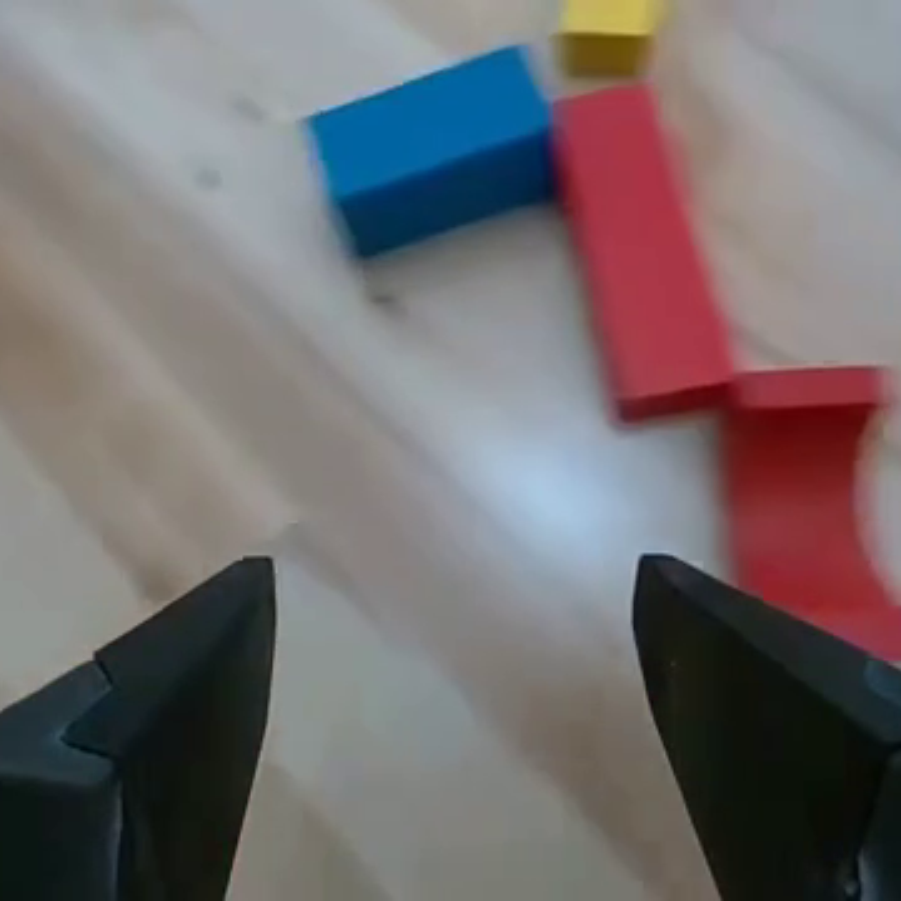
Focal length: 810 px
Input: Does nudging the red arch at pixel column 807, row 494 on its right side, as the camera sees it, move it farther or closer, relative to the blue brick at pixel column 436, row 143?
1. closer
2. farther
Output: 1.
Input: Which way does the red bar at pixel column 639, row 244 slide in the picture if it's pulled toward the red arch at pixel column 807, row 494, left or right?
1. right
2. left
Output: 1.
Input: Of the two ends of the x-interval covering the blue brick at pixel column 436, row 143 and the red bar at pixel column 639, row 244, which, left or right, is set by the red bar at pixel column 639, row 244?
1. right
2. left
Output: 1.
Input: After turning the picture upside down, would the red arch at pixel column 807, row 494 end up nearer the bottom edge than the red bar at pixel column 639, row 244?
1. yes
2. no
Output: 2.
